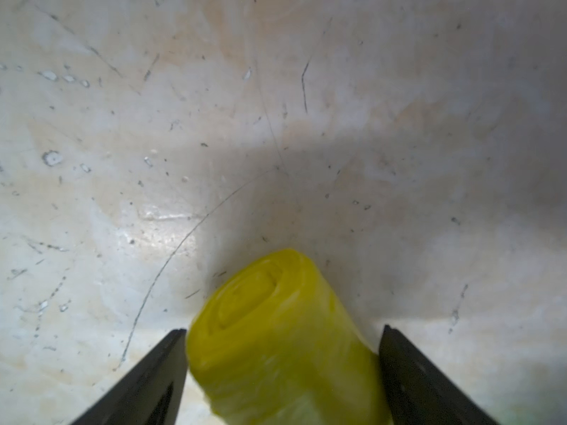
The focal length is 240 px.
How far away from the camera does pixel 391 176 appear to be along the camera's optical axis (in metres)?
0.098

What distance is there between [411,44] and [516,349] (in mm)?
152

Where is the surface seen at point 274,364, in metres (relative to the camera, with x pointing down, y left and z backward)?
(0.042, 0.003, -0.071)

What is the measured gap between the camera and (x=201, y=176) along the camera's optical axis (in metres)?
0.094

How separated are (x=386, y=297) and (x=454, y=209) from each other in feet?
0.155

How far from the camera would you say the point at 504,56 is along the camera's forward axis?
8.8 centimetres

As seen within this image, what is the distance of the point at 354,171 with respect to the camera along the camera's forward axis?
97 mm

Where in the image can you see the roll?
(276, 312)

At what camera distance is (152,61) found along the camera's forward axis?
81 mm

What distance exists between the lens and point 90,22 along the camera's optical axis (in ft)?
0.252

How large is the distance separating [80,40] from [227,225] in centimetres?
7.9

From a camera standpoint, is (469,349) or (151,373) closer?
(151,373)

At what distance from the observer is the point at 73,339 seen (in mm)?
111

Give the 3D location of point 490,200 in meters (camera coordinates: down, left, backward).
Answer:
(-0.005, -0.089, -0.104)

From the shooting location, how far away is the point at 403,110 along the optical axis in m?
0.091

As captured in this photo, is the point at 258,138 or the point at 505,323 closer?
the point at 258,138

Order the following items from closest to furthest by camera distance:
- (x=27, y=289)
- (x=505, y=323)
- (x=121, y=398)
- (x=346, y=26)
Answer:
(x=121, y=398) → (x=346, y=26) → (x=27, y=289) → (x=505, y=323)
